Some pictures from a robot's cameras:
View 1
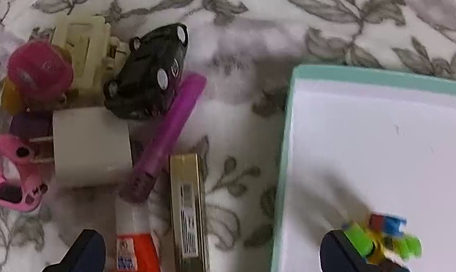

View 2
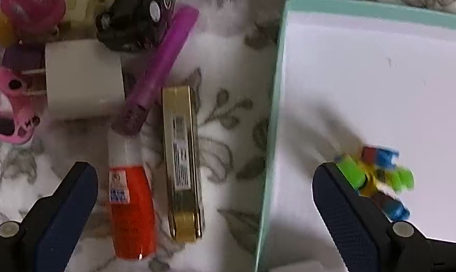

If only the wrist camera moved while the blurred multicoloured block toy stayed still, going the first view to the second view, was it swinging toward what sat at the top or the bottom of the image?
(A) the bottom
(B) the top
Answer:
A
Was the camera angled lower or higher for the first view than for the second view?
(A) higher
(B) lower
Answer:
A
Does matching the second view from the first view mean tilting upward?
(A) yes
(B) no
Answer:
B
